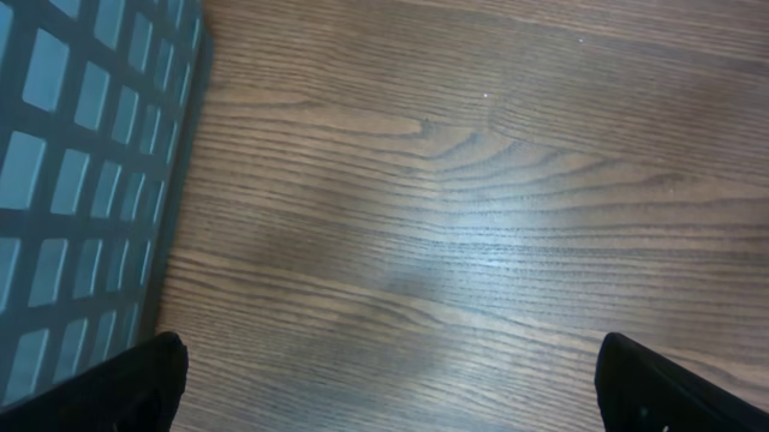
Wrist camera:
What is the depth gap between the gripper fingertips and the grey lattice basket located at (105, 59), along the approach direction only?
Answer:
That'd be 10.4 centimeters.
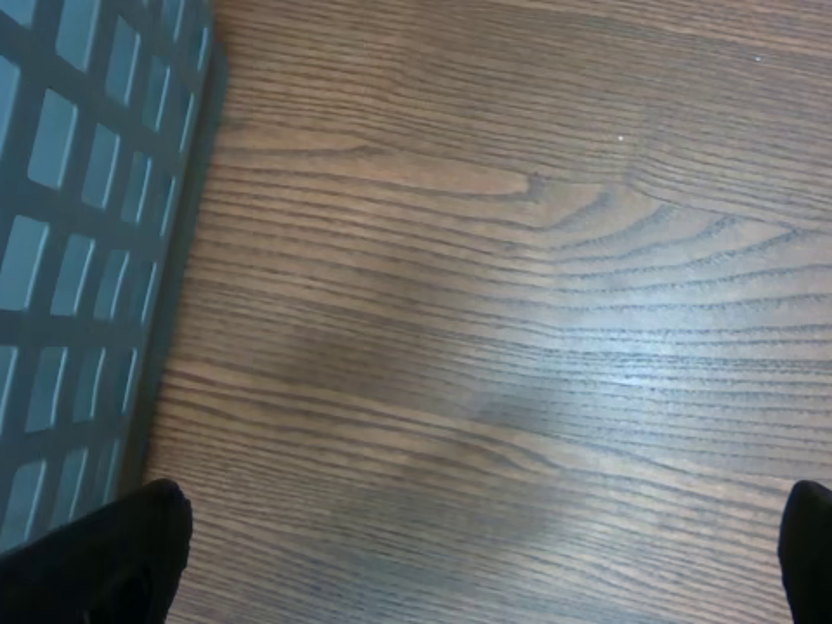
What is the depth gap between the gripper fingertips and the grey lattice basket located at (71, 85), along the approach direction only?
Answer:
That'd be 10.4 centimeters.
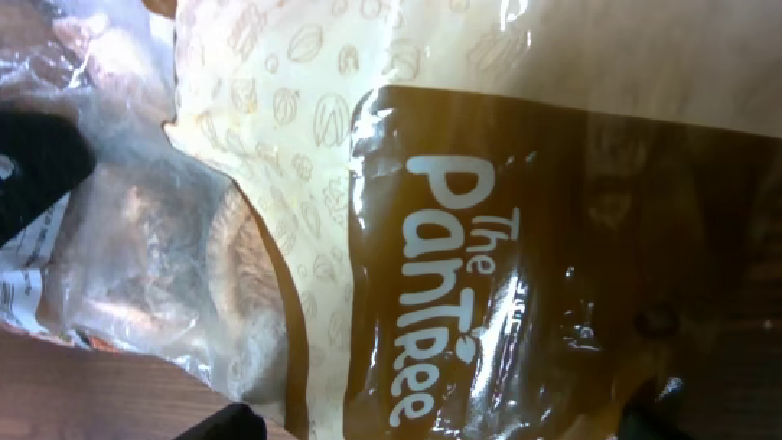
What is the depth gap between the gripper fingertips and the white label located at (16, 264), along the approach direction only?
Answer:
That'd be 4.8 centimeters.
